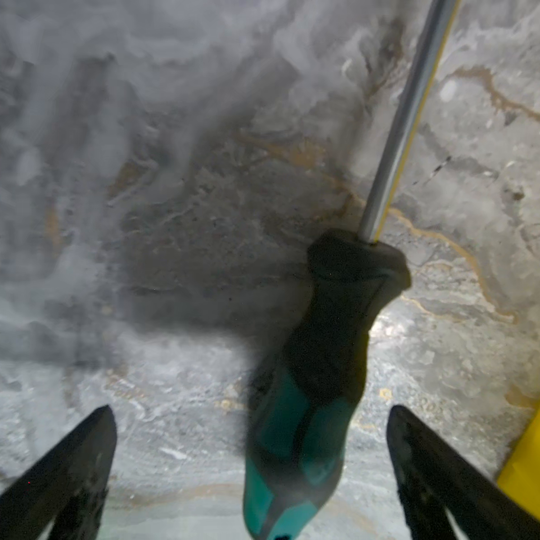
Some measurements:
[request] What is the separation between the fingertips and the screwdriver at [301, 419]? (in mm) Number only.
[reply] 19
